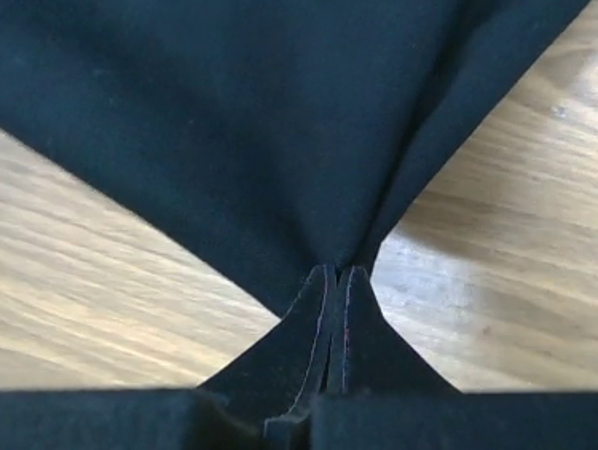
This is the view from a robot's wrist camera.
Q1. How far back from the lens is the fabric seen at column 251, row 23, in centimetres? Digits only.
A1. 22.1

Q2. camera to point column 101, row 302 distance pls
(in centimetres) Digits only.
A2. 26.8

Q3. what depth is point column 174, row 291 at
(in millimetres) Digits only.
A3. 250

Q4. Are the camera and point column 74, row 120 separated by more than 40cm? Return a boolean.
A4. false

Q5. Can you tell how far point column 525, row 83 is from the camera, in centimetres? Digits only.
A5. 17.8

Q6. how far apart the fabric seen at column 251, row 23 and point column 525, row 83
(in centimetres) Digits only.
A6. 9.8

